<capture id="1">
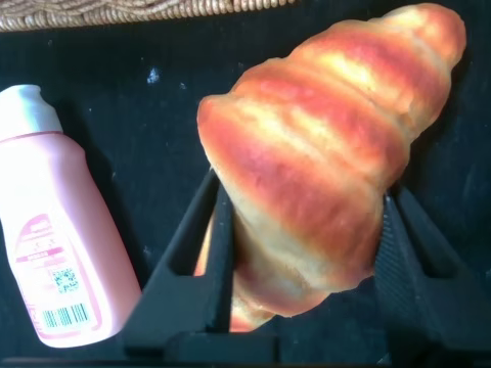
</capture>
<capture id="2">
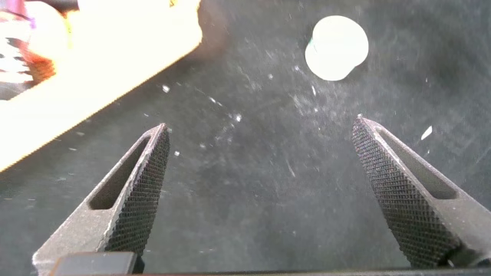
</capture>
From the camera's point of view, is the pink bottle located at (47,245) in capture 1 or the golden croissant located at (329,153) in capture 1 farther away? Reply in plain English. It would be the pink bottle.
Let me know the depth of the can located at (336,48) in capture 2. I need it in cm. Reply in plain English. Approximately 27.9 centimeters.
